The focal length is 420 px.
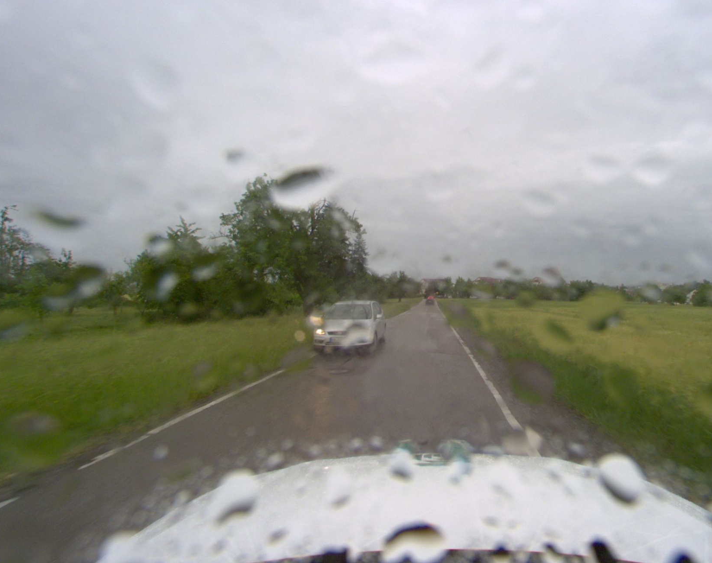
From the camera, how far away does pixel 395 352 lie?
469 inches

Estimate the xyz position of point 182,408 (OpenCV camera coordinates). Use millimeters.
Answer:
(-2467, 1837, 6603)

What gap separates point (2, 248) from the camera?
3080 cm

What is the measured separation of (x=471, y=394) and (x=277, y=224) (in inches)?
798

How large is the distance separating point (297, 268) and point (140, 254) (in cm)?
2508

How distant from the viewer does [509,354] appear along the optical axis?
30.5 ft

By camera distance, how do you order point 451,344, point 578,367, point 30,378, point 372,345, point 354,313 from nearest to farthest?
point 578,367
point 30,378
point 372,345
point 451,344
point 354,313

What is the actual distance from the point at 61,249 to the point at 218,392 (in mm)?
27725

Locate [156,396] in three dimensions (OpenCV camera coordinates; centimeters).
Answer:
(-288, 169, 676)

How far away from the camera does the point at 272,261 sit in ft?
84.4

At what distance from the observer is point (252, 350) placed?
9311 millimetres

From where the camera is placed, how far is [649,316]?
862 inches

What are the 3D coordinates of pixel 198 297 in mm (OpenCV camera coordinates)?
(-13048, 1416, 38693)

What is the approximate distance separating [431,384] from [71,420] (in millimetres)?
5058

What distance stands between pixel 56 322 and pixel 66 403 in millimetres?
29105

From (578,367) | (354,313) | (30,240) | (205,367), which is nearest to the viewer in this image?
(578,367)

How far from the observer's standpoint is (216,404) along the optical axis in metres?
6.64

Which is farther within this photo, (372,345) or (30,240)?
(30,240)

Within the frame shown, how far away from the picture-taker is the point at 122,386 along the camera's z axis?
24.8 ft

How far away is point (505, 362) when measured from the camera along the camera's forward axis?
9.20 metres

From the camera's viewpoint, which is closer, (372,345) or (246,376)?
(246,376)

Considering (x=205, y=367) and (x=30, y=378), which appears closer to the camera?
(x=30, y=378)

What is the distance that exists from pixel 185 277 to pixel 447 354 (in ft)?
87.6
